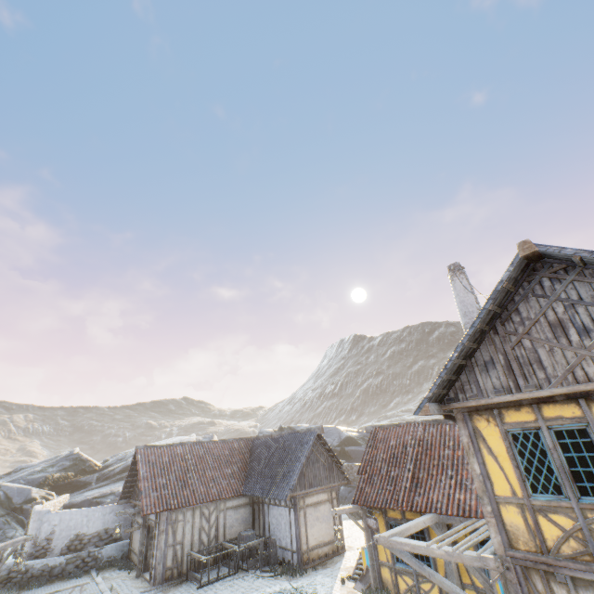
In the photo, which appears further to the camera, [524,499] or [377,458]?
[377,458]

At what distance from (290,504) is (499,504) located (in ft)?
38.5

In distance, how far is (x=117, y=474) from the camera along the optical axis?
1185 inches

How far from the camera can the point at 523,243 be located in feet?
20.9

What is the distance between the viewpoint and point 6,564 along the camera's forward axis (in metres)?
15.3

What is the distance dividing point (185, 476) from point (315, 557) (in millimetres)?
8114

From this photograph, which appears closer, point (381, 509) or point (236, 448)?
point (381, 509)

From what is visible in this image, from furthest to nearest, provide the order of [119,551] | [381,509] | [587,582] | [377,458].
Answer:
1. [119,551]
2. [377,458]
3. [381,509]
4. [587,582]

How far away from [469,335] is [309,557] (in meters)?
14.3

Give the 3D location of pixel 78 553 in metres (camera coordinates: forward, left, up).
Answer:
(16.70, 12.29, -14.43)

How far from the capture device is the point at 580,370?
578 cm

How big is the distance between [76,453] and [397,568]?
113 ft

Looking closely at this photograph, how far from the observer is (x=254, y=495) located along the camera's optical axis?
16.5 meters

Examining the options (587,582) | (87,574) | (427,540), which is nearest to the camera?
(587,582)

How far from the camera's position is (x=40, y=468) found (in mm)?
28422

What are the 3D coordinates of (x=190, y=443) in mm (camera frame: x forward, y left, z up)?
(19453, 6961, -9575)

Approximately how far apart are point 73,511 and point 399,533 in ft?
64.0

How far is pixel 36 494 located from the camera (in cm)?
2391

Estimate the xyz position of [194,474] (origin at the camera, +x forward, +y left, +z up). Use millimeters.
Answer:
(17375, 6000, -10398)

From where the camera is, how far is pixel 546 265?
652cm

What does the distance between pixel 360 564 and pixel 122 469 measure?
27724mm

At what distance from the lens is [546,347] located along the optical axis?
6262 mm

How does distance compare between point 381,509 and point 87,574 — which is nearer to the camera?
point 381,509
